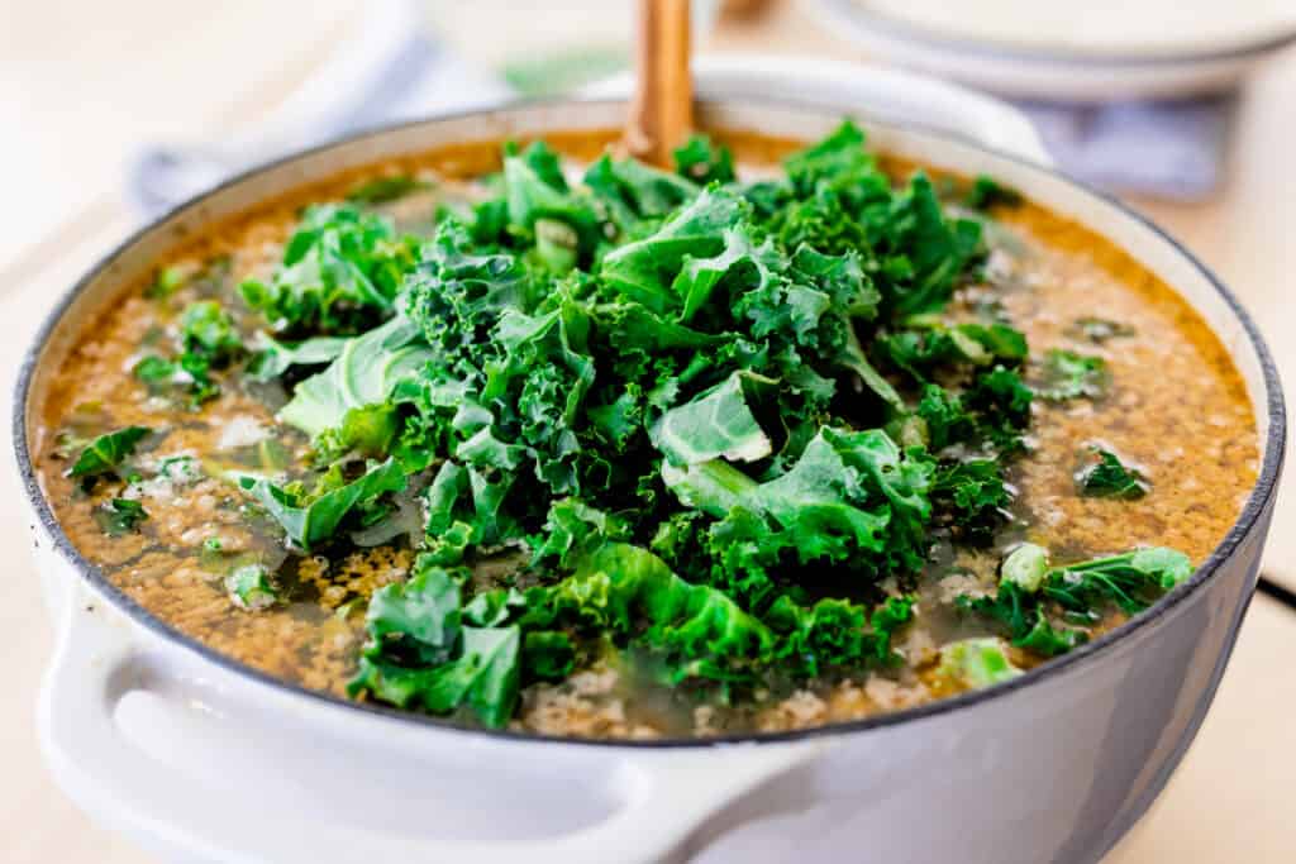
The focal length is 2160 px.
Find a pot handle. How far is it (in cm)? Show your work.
Pixel: (861, 98)
Edge pixels: (585, 90), (1032, 124)
Apparent span = √((1032 - 585)² + (124 - 90)²) = 448 px
Real span ≈ 13.5 cm
Depth = focal length · real span / apparent span = 2160 · 13.5 / 448 = 65.1 cm
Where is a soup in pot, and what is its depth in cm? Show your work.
Pixel: (651, 440)
Edge pixels: (43, 440), (1249, 432)
Apparent span = √((1249 - 43)² + (440 - 432)²) = 1206 px
Real span ≈ 25.5 cm
Depth = focal length · real span / apparent span = 2160 · 25.5 / 1206 = 45.7 cm
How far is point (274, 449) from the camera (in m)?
0.48
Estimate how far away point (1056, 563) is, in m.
0.45
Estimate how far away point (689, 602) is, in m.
0.42
